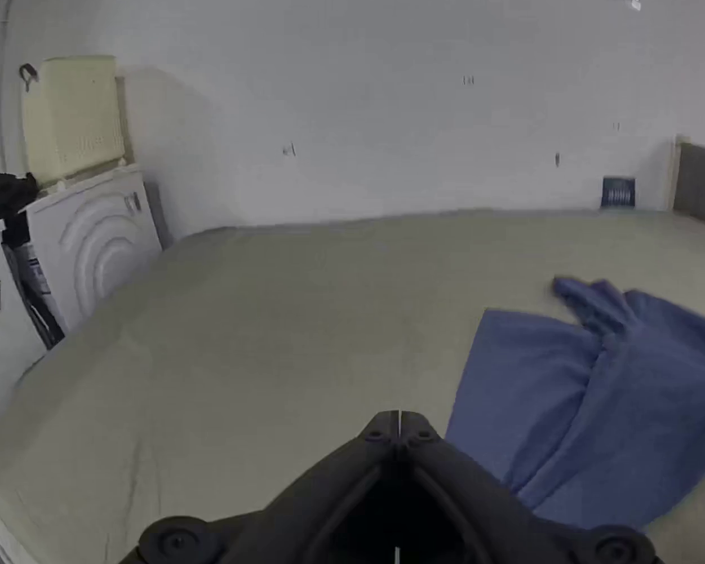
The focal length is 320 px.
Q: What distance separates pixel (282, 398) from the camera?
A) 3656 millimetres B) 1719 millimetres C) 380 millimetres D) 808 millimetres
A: C
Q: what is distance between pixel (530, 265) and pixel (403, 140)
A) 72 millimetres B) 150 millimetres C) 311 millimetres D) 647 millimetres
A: D
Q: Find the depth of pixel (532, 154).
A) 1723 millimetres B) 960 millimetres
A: B
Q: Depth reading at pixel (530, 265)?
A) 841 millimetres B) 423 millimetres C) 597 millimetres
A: C
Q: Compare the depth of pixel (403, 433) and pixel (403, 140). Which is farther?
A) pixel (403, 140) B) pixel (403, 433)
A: A
